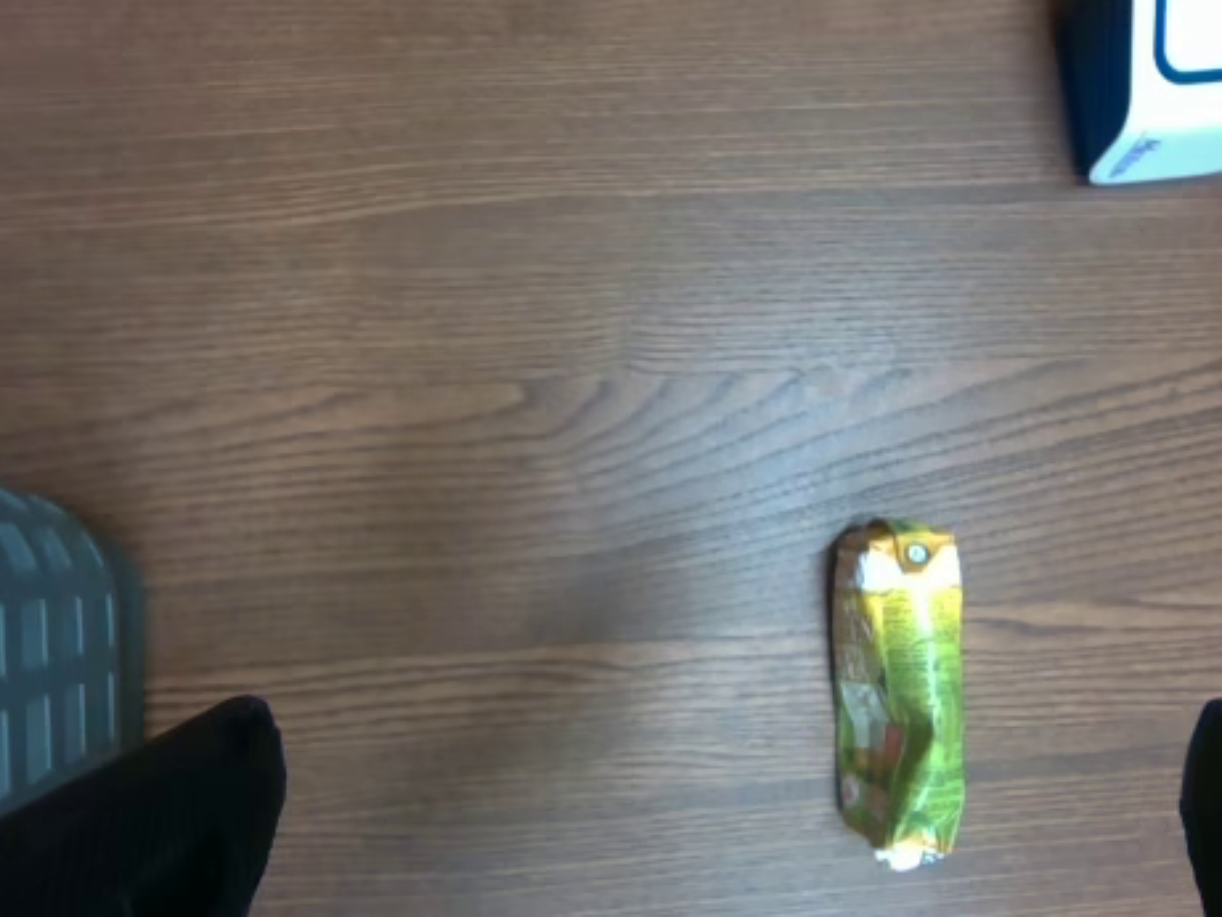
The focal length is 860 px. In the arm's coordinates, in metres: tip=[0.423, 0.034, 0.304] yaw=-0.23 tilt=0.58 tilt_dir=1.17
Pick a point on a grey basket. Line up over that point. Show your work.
Grey basket: pixel (6, 637)
Where the gripper would land: (642, 588)
Error right in the picture ≈ -0.212 m
Error up in the picture ≈ -0.013 m
Picture right, in the arm's axes = (cos(yaw), sin(yaw)) = (cos(-0.23), sin(-0.23)) = (0.974, -0.228)
Picture up, in the arm's axes = (-sin(yaw), cos(yaw)) = (0.228, 0.974)
Move = error right · picture right + error up · picture up = -0.212 · (0.974, -0.228) + (-0.013) · (0.228, 0.974) = (-0.209, 0.036) m
Goal = tip + move = (0.423, 0.034) + (-0.209, 0.036) = (0.214, 0.070) m
Distance to move = √((-0.209)² + 0.036²) = 0.212 m
Lined up before the move (within 0.02 m)? 0.212 ≥ 0.02, so no
